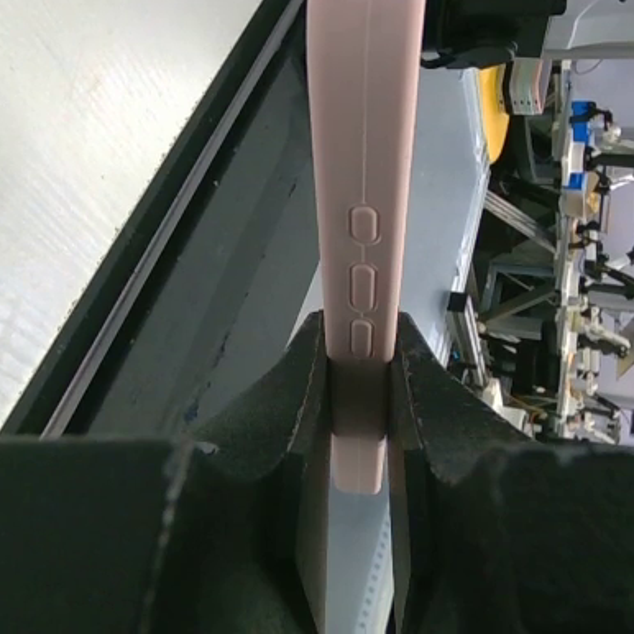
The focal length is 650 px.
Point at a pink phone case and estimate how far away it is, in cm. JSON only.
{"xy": [367, 0], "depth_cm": 6.7}
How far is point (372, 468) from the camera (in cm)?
12.8
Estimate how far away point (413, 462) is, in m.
0.067
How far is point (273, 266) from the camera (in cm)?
40.0
